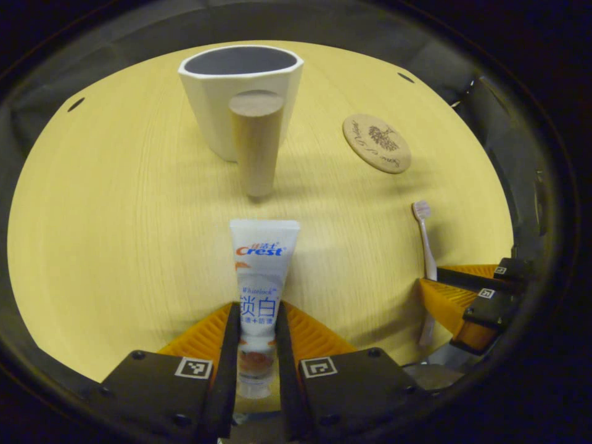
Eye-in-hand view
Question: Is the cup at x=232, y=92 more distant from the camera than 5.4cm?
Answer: Yes.

